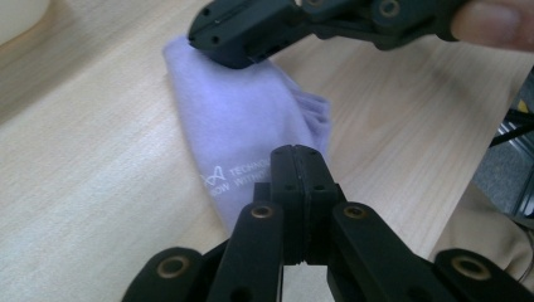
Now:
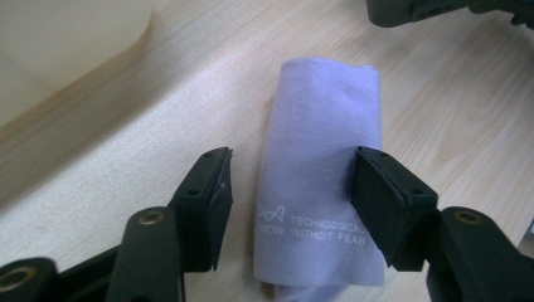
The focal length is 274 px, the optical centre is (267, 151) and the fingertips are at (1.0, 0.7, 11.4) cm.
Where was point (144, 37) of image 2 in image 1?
[44, 22]
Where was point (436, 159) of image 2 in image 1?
[365, 125]
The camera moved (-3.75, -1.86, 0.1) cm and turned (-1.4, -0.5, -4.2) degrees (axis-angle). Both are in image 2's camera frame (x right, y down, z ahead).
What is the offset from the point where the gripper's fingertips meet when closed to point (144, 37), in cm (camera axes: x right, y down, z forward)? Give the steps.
Match in image 1: (44, 22)
Lens distortion: small
Corrected for the turn = (44, 22) rotated by (1.4, 0.5, 4.2) degrees = (55, -1)
Disparity in x = 55 - 144 = -89 px
Pixels from centre = 55 - 267 = -212 px
Depth = (focal length * move right - pixels from centre * move ahead) / disparity = (274 * (-3.75) - (-212) * 0.1) / (-89) = (-1027.5 - (-21.2)) / (-89) = -1006.3 / (-89) = 11.3 cm
Right of the camera = (x - centre x) * depth / focal length = (144 - 267) * 11.3 / 274 = -5.1 cm
Down from the camera = (y - centre y) * depth / focal length = (37 - 151) * 11.3 / 274 = -4.7 cm
Offset = (right, down, depth) - fingertips = (-5.1, -4.7, 11.3) - (1.0, 0.7, 11.4) = (-6.1, -5.4, -0.1) cm
If I closed now, would that point be between the fingertips? no
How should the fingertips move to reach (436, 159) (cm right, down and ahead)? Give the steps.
Match in image 1: (365, 125)
Lens distortion: small
Corrected for the turn = (365, 125) rotated by (1.4, 0.5, 4.2) degrees = (370, 126)
Disparity in x = 370 - 436 = -66 px
Pixels from centre = 370 - 267 = 103 px
Depth = (focal length * move right - pixels from centre * move ahead) / disparity = (274 * (-3.75) - 103 * 0.1) / (-66) = (-1027.5 - 10.3) / (-66) = -1037.8 / (-66) = 15.7 cm
Right of the camera = (x - centre x) * depth / focal length = (436 - 267) * 15.7 / 274 = 9.7 cm
Down from the camera = (y - centre y) * depth / focal length = (159 - 151) * 15.7 / 274 = 0.5 cm
Offset = (right, down, depth) - fingertips = (9.7, 0.5, 15.7) - (1.0, 0.7, 11.4) = (8.7, -0.2, 4.3) cm
If I closed now, would that point be between the fingertips? no
